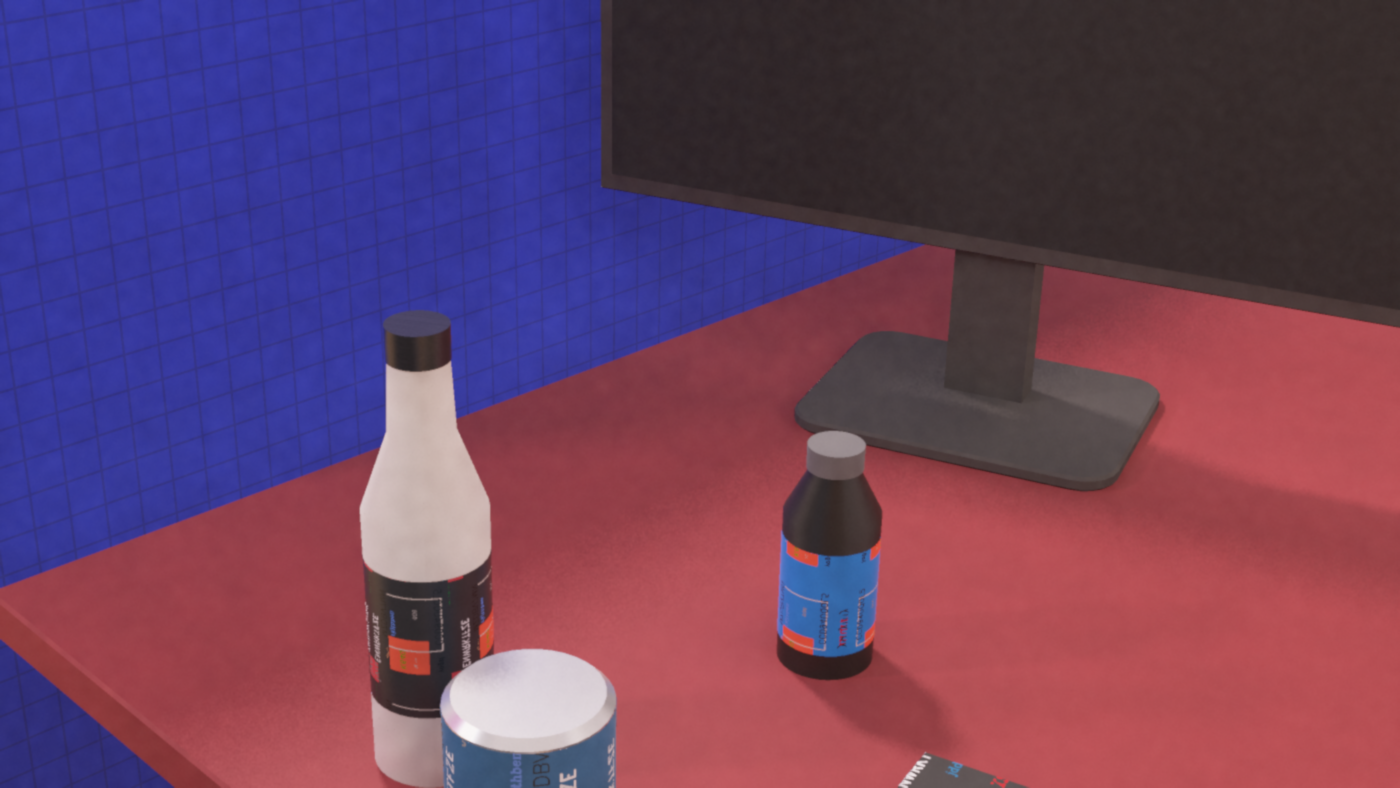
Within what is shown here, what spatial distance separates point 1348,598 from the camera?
1.117 m

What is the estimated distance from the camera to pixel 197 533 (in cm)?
115.6

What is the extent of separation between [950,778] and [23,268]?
647 mm

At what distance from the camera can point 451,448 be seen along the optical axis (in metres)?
0.883

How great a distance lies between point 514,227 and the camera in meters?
1.422

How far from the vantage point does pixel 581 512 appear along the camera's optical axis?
3.901ft

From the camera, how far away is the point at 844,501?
99.3cm

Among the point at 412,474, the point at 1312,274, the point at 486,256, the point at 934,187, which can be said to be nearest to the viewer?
the point at 412,474

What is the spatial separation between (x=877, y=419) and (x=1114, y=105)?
0.256 m

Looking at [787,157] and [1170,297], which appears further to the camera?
[1170,297]

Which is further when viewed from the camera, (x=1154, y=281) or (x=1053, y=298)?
(x=1053, y=298)

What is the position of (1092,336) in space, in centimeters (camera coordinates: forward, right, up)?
(145.0, 29.2, 4.3)

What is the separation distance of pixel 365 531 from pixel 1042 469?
50.1 cm

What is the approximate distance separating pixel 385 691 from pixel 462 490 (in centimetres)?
11.2

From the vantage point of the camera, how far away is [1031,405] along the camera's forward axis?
51.84 inches

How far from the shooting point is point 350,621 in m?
1.072

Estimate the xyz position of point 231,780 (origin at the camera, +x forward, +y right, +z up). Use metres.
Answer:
(0.941, -0.227, -0.187)

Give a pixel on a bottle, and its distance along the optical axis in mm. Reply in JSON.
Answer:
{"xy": [829, 563], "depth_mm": 999}
